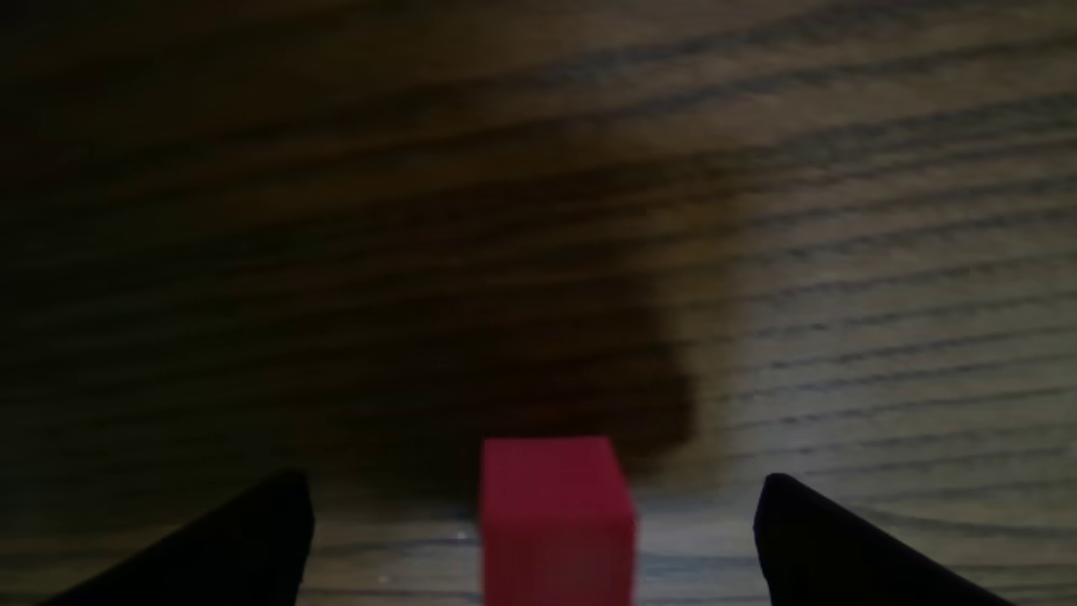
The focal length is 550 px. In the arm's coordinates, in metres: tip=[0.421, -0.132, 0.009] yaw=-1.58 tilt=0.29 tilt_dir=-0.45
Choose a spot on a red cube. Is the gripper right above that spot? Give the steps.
Red cube: pixel (559, 522)
Spot straight below the gripper: (527, 506)
Gap right in the picture ≈ 0.003 m
Gap up in the picture ≈ 0.010 m (measured parallel to the ground, though from here the point appears below the landing spot)
Picture right, in the arm's axes = (cos(yaw), sin(yaw)) = (cos(-1.58), sin(-1.58)) = (-0.009, -1.000)
Picture up, in the arm's axes = (-sin(yaw), cos(yaw)) = (1.000, -0.009)
Move = gap right × picture right + gap up × picture up = 0.003 × (-0.009, -1.000) + 0.010 × (1.000, -0.009) = (0.010, -0.003) m
New position = tip + move = (0.421, -0.132) + (0.010, -0.003) = (0.431, -0.135) m
Distance to move = √(0.010² + (-0.003)²) = 0.010 m
Lined up (within 0.02 m)? 0.010 < 0.02, so yes
